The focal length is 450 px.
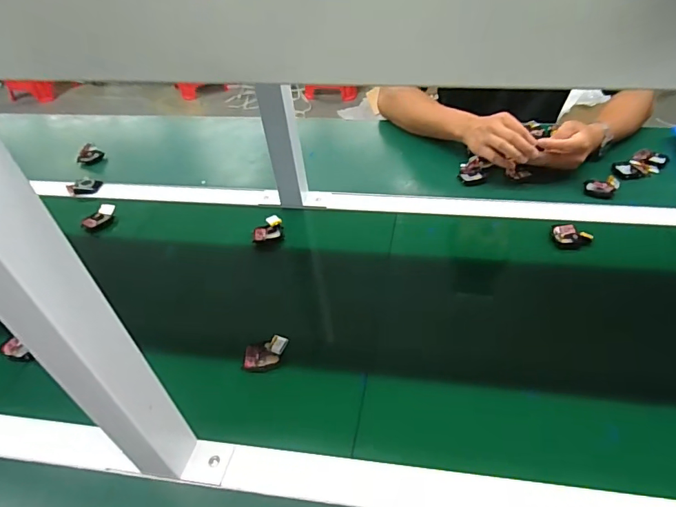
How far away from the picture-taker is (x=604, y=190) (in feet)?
2.267

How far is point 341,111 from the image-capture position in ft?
8.483

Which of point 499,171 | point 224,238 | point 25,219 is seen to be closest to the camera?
point 25,219

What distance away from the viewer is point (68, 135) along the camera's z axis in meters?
1.065

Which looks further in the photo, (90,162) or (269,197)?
(90,162)

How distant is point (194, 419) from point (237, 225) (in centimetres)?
41.0

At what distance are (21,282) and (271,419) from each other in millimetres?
384

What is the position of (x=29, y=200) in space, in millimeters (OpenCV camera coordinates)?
(-170, -30, 267)

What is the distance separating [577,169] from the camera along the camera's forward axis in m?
0.737

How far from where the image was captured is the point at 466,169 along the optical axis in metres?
0.758

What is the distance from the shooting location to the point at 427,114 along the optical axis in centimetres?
86.3

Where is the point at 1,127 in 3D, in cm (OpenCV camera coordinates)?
(-69.0, -26.0, 99.3)

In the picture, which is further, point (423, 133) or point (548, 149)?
point (423, 133)

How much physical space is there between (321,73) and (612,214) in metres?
0.539

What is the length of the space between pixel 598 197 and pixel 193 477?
680 millimetres

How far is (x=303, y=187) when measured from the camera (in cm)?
74.2

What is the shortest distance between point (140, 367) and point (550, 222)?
55.7 centimetres

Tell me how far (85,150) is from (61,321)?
74.7cm

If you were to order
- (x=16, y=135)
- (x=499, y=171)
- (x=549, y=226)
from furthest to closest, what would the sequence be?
(x=16, y=135) > (x=499, y=171) > (x=549, y=226)

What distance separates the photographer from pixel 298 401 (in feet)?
1.950

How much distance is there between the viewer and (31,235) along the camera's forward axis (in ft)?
0.885

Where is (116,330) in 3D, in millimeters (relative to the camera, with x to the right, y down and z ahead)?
(-159, 56, 343)

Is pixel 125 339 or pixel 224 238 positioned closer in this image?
pixel 125 339
